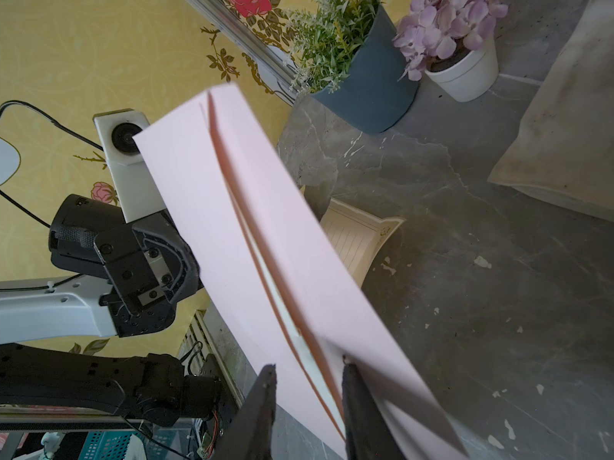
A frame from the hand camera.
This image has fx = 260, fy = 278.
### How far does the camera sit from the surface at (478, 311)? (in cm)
22.7 centimeters

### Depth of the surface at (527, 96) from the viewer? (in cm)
26.6 centimeters

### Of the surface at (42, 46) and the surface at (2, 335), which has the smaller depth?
the surface at (2, 335)

